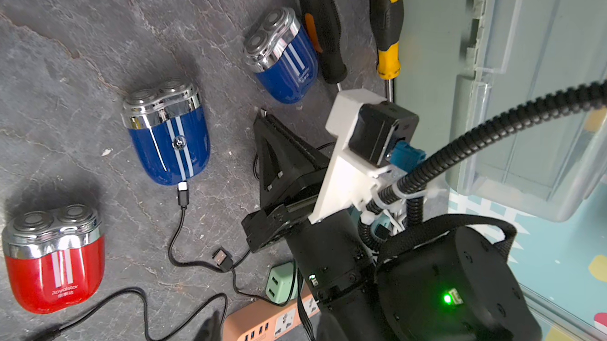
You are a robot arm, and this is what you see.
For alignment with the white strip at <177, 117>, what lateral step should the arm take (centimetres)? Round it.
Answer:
6 cm to the left to line up with the white strip at <177, 117>.
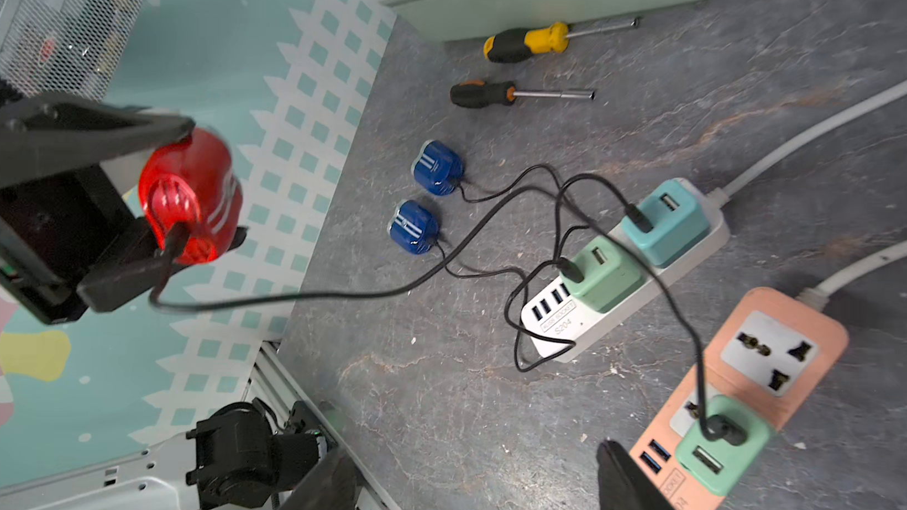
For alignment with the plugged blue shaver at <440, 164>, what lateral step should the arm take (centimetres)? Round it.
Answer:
4 cm to the left to line up with the plugged blue shaver at <440, 164>.
